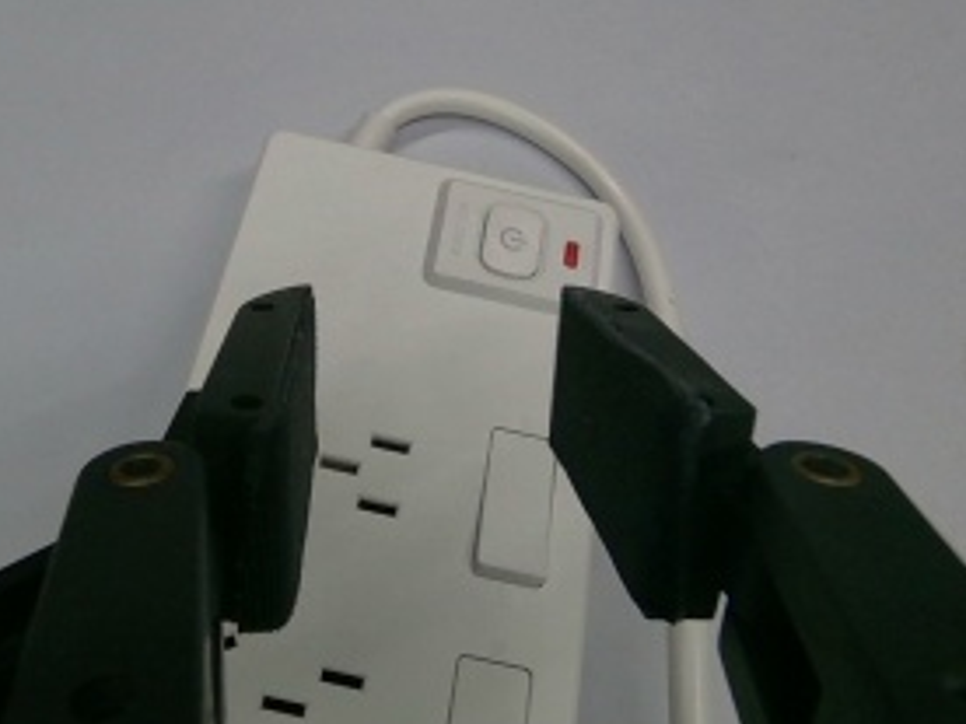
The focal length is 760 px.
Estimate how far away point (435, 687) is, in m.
0.135
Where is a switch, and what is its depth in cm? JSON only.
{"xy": [512, 554], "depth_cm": 14.5}
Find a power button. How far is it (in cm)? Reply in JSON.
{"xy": [516, 225], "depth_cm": 17.2}
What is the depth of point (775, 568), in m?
0.068
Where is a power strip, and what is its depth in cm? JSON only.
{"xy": [418, 666], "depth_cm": 13.6}
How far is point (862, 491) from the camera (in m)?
0.070
